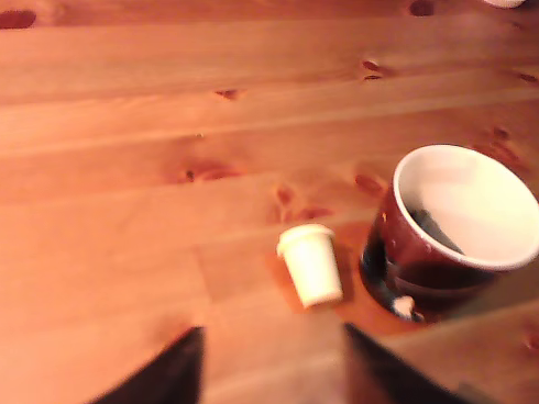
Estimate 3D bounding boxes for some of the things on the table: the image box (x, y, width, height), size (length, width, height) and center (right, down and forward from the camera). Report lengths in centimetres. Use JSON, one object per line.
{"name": "small white cup", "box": [277, 224, 66, 83], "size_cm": [4.2, 3.2, 3.7], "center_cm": [2.3, 4.2, 29.6]}

